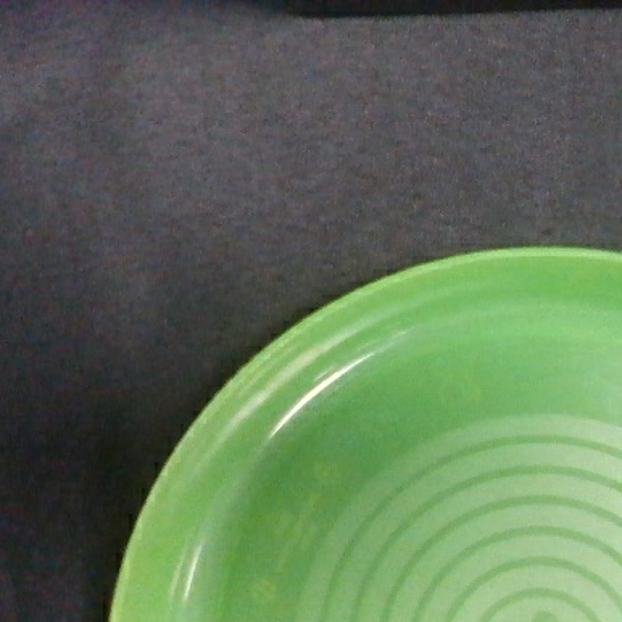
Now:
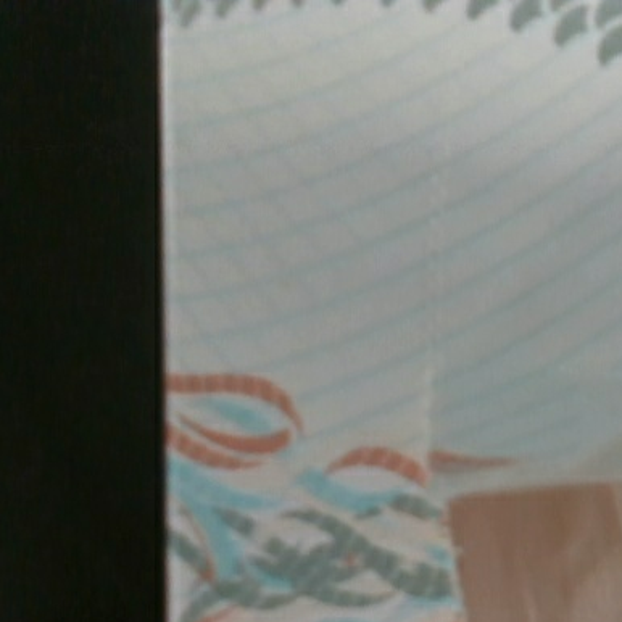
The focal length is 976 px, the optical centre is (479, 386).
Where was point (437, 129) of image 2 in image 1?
out of view
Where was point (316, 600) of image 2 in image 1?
out of view
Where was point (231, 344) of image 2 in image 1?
out of view
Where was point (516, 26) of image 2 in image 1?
out of view
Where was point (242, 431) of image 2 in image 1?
out of view
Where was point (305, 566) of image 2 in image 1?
out of view
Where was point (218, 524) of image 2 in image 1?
out of view
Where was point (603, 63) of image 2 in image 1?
out of view
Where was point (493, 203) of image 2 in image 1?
out of view
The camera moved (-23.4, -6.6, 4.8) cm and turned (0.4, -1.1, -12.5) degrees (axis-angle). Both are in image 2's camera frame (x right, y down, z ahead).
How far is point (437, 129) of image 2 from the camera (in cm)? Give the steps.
In image 1: out of view, so can't triangulate
Estimated depth ≈ 9.6 cm
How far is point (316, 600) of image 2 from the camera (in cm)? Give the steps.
In image 1: out of view, so can't triangulate
Estimated depth ≈ 9.7 cm
